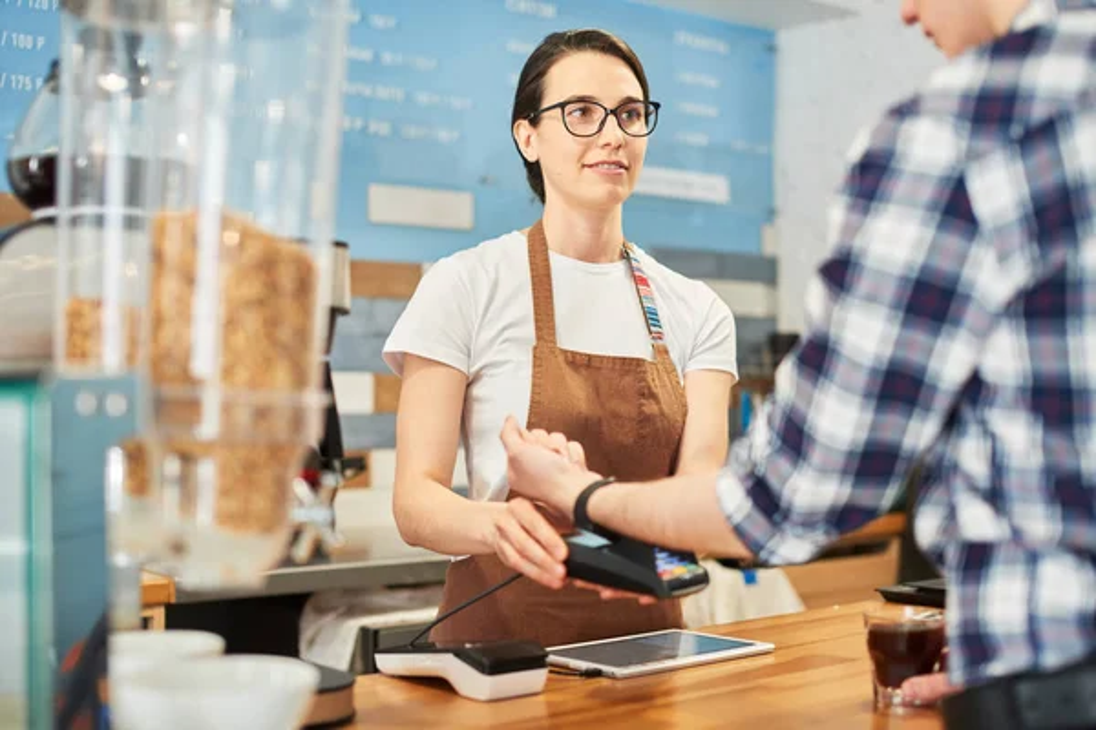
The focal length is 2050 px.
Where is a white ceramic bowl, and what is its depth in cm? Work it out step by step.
Location: (158, 650)
Opposite edges: (108, 657), (223, 639)
Span in the image = sqrt((223 - 108)^2 + (657 - 639)^2) = 116 px
Actual span ≈ 8.7 cm
Depth = focal length * actual span / span in the image = 2050 * 8.7 / 116 = 153.8 cm
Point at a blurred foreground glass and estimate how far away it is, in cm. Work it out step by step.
Location: (901, 650)
Opposite edges: (888, 712), (912, 606)
Span in the image = sqrt((912 - 888)^2 + (712 - 606)^2) = 109 px
Actual span ≈ 9.7 cm
Depth = focal length * actual span / span in the image = 2050 * 9.7 / 109 = 182.4 cm
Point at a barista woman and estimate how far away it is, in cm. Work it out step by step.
Location: (556, 358)
Opposite edges: (506, 637), (611, 35)
Span in the image = sqrt((611 - 506)^2 + (637 - 35)^2) = 611 px
Actual span ≈ 68.4 cm
Depth = focal length * actual span / span in the image = 2050 * 68.4 / 611 = 229.5 cm
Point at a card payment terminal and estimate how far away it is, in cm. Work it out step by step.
Location: (632, 566)
Opposite edges: (569, 552), (707, 581)
Span in the image = sqrt((707 - 569)^2 + (581 - 552)^2) = 141 px
Actual span ≈ 12.3 cm
Depth = focal length * actual span / span in the image = 2050 * 12.3 / 141 = 178.8 cm
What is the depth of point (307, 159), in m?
1.460
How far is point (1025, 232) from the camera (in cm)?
143.4
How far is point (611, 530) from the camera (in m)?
1.761
